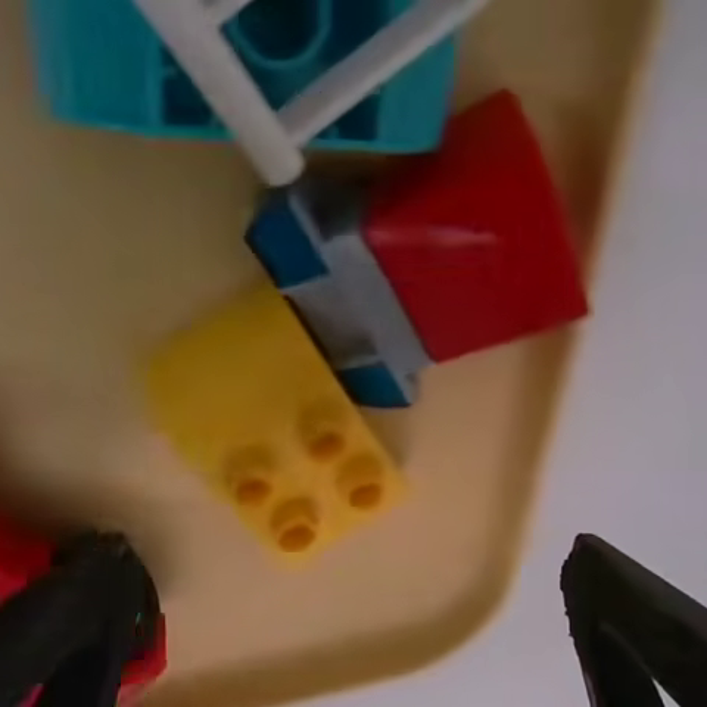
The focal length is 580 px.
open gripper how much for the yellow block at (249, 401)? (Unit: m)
0.031 metres.
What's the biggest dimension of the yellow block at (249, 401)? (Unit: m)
0.052 metres.
